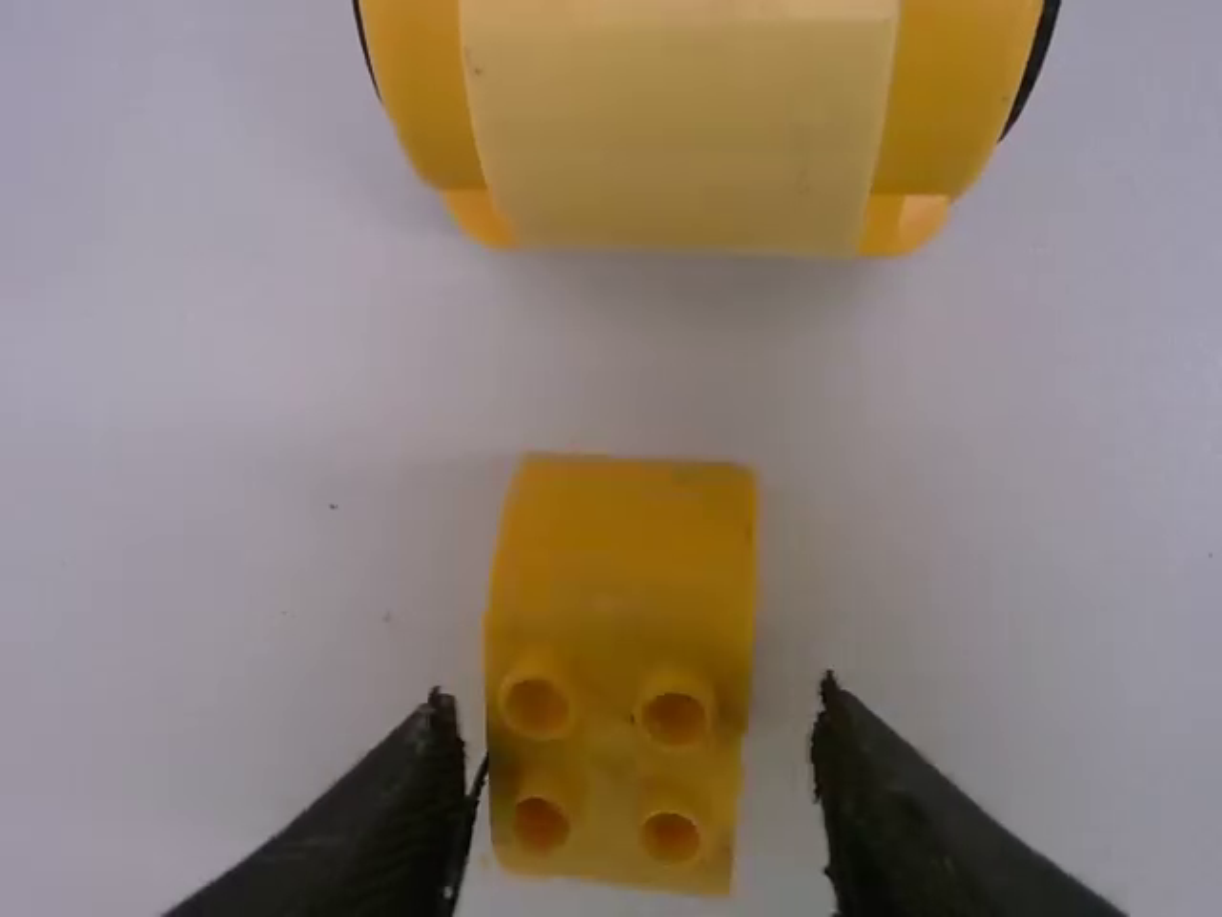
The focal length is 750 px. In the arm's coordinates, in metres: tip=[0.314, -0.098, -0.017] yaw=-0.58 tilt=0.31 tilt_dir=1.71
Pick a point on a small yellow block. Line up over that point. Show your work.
Small yellow block: at (621, 660)
Going straight down, the gripper lands at: (631, 736)
Gap right in the image ≈ 0.000 m
Gap up in the image ≈ 0.016 m
Image right, in the arm's axes = (cos(yaw), sin(yaw)) = (cos(-0.58), sin(-0.58)) = (0.836, -0.548)
Image up, in the arm's axes = (-sin(yaw), cos(yaw)) = (0.548, 0.836)
Move = gap right × image right + gap up × image up = 0.000 × (0.836, -0.548) + 0.016 × (0.548, 0.836) = (0.009, 0.013) m
New position = tip + move = (0.314, -0.098) + (0.009, 0.013) = (0.323, -0.085) m
Distance to move = √(0.009² + 0.013²) = 0.016 m
Lined up before the move (within 0.02 m)? 0.016 < 0.02, so yes
